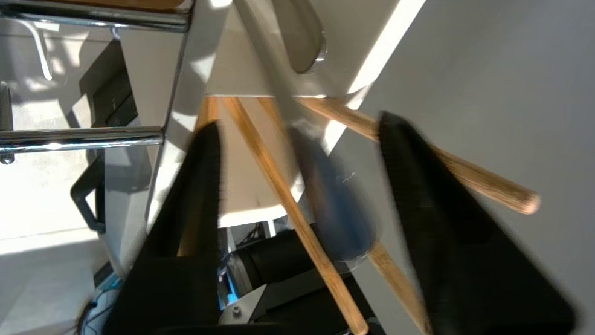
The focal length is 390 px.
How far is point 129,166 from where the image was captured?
0.591m

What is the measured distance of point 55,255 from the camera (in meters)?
1.015

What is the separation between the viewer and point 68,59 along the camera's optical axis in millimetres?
655

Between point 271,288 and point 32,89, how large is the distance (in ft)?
1.838

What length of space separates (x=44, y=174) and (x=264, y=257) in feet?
1.913

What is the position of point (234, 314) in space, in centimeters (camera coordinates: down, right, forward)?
(16.7, -7.3, 45.0)

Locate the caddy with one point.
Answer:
[241, 69]

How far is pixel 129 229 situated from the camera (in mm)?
695

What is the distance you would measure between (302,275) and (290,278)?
0.015m

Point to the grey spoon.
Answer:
(334, 208)

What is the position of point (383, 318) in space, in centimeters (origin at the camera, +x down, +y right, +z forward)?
(16.8, 9.3, 45.2)

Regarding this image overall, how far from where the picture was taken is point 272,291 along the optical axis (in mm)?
474

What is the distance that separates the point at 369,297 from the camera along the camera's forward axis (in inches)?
18.52

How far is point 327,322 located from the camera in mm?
445

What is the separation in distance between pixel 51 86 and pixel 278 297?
1.842ft

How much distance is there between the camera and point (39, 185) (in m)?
0.827
